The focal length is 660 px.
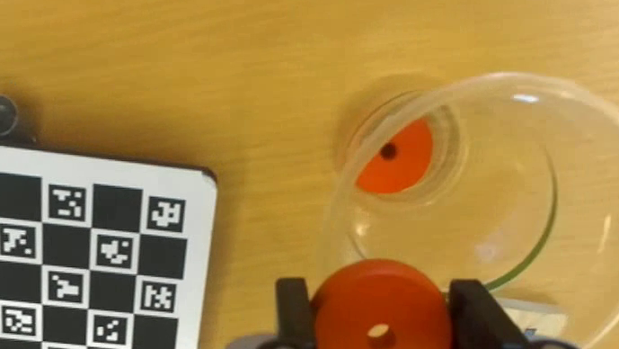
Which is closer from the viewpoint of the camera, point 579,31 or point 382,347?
point 382,347

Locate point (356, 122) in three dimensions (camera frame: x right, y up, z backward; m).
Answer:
(0.019, 0.022, -0.285)

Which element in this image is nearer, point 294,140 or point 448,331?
point 448,331

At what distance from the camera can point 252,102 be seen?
0.28m

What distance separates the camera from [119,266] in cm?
27.4

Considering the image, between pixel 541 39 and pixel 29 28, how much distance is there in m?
0.21

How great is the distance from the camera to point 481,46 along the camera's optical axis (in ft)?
0.92

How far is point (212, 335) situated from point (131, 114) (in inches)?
4.38

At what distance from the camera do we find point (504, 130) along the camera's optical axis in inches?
11.49

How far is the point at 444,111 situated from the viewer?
28.5 centimetres

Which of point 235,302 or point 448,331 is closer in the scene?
point 448,331

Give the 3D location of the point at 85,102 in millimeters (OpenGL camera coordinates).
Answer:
(-93, 29, -270)

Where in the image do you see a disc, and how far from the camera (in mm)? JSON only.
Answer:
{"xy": [382, 299], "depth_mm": 161}

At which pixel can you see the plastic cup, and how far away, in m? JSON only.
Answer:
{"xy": [583, 173], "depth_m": 0.302}

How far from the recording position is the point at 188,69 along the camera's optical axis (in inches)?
10.65

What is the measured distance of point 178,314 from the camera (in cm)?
28.6

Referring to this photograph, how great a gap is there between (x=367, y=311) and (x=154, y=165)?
13.0cm

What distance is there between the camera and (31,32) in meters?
0.26
